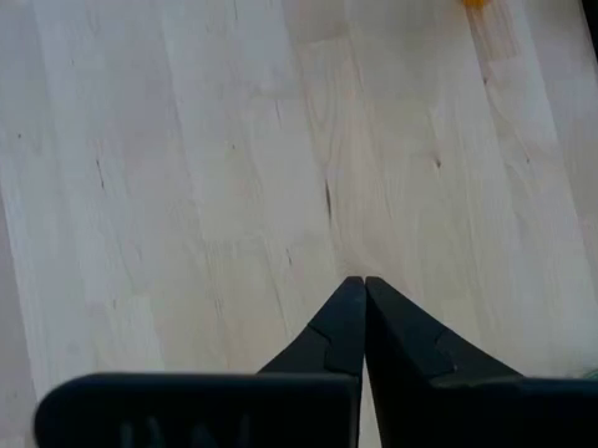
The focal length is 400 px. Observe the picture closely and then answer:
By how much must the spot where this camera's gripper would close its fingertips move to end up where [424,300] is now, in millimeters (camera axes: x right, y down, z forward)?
(76, 37, 186)

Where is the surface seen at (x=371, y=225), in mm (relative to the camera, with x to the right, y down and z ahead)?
(55, 1, 302)

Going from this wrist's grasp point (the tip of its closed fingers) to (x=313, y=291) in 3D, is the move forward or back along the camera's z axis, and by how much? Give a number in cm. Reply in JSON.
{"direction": "forward", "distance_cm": 19.1}

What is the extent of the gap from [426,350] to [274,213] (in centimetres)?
24.7

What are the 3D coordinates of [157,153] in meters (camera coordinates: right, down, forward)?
(-0.107, -0.054, 0.315)

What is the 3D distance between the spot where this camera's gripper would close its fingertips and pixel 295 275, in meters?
0.195

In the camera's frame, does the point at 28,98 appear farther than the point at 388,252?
Yes

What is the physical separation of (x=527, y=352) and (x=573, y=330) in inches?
1.56

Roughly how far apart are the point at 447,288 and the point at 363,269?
65 millimetres

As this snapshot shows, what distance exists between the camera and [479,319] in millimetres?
291

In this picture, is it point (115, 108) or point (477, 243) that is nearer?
point (477, 243)

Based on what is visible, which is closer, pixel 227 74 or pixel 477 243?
pixel 477 243

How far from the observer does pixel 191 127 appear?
315 millimetres

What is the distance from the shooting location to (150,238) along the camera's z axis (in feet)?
1.016

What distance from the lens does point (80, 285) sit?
0.309m

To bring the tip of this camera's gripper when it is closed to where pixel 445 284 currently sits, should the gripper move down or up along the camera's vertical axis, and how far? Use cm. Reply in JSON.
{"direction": "down", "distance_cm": 2.5}

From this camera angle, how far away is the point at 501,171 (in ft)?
0.986

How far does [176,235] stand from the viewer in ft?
1.013

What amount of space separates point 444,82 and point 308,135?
115mm

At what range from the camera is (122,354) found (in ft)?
0.995

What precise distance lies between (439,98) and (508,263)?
0.451 ft

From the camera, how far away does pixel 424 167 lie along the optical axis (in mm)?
304

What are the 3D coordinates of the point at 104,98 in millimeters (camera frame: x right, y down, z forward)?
(-149, -96, 320)

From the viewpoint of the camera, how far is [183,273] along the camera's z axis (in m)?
0.306
